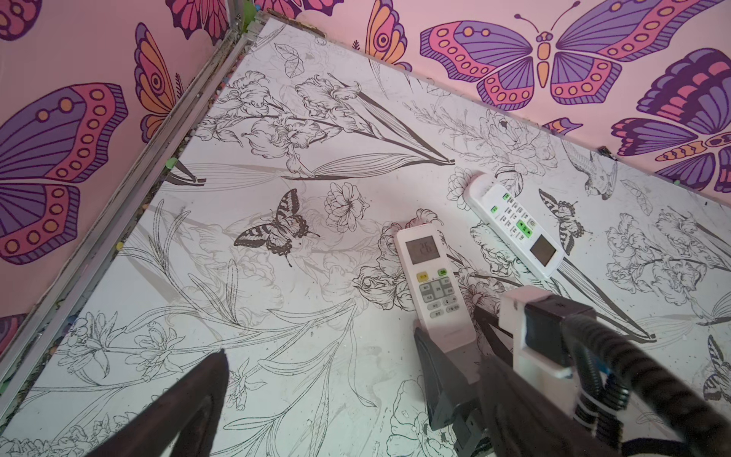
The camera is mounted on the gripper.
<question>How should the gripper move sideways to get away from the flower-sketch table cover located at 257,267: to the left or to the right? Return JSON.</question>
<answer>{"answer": "right"}</answer>
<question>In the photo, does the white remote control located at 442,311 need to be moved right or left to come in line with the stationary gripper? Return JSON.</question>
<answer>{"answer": "left"}</answer>
